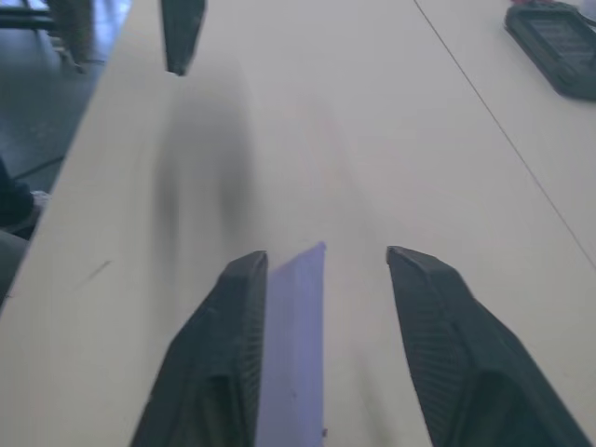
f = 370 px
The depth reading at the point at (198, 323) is 2.7 inches.
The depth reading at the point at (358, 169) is 10.8 inches.
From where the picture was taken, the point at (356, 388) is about 7.0 inches away.
